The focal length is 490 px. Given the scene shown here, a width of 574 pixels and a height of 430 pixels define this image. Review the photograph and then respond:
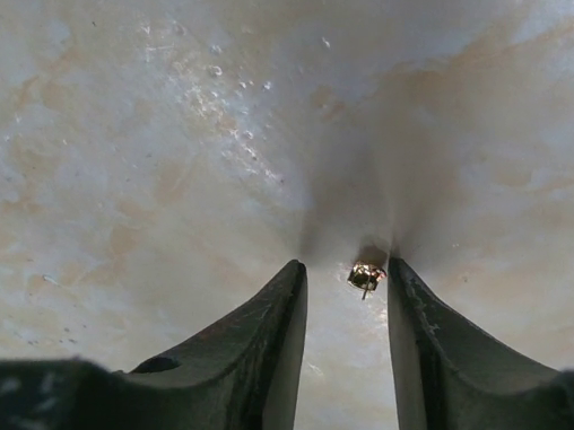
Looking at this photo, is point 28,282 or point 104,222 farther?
point 28,282

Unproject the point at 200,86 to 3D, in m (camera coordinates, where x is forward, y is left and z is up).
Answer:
(0.121, 0.020, 0.031)

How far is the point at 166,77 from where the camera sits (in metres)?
0.121

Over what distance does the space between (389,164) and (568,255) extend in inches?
2.32

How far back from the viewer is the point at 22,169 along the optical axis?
0.154 m

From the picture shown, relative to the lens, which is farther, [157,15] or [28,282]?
[28,282]

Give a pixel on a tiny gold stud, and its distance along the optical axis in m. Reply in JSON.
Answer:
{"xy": [366, 278], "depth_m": 0.151}

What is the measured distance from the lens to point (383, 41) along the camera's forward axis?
102mm

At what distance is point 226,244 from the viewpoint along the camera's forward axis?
0.156 metres

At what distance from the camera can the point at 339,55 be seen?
0.350 feet

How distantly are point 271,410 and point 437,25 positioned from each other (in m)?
0.081

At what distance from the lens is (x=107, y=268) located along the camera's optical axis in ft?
0.583

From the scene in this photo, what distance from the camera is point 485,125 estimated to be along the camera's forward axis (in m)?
0.109

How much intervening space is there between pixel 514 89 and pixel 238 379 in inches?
3.24

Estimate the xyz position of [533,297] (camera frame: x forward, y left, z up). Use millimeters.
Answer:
(142, -76, -26)

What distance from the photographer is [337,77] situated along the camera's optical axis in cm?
11.0

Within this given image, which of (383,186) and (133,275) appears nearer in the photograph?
(383,186)

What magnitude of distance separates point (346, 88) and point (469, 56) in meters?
0.028
